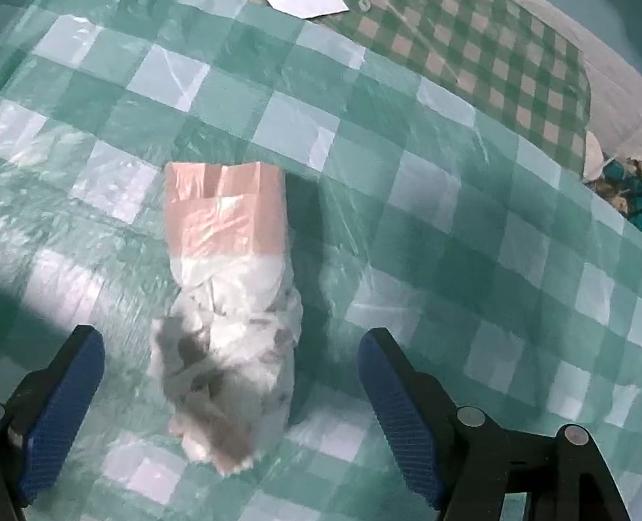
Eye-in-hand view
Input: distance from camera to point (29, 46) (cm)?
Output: about 15.7 centimeters
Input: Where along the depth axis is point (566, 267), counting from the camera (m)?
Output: about 0.207 meters
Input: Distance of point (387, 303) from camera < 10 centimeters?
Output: no
